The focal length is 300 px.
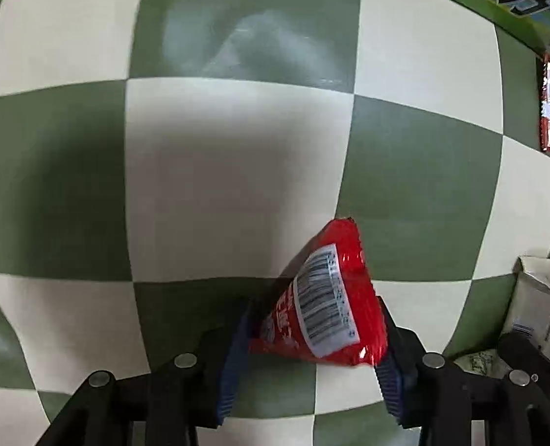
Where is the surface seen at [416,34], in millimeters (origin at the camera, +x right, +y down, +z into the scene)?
(54, -75, 93)

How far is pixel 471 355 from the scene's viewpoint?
13.0 cm

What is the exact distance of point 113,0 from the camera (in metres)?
0.075

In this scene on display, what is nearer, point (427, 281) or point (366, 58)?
point (366, 58)

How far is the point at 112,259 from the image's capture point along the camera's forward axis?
0.315 feet

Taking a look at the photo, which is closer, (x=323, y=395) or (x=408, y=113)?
(x=408, y=113)

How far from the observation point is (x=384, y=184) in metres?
0.104

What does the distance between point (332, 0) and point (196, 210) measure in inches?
3.55

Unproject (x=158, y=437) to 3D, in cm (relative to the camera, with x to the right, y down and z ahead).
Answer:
(-2.4, 4.2, 4.5)

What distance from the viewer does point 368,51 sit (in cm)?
9.2

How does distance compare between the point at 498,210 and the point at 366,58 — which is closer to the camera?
the point at 366,58

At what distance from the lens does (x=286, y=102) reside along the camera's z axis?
0.093 metres

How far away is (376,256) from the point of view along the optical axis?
0.111 m

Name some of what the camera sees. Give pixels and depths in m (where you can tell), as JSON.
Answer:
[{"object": "red triangular snack packet", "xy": [331, 284], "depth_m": 0.094}, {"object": "checked tablecloth", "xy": [233, 166], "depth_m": 0.095}, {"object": "white packet", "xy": [537, 298]}]

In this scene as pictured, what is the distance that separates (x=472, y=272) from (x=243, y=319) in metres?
0.108

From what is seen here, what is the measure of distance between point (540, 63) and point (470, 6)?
62 millimetres

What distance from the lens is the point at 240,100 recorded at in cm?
9.0

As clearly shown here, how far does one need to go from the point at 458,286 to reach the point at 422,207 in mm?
48
